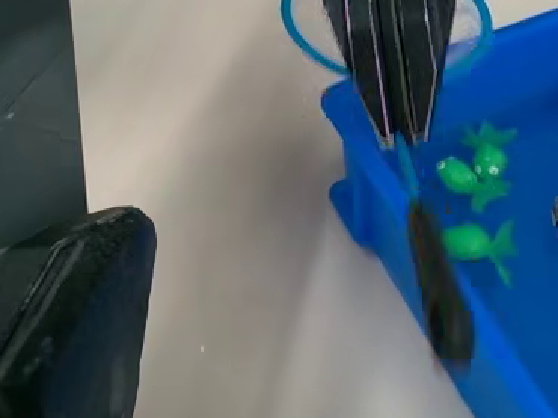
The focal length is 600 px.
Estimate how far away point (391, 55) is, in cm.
15.0
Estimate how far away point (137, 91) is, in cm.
41.0
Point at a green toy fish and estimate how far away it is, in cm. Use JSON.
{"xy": [457, 175], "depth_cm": 30.7}
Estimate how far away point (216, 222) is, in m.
0.333
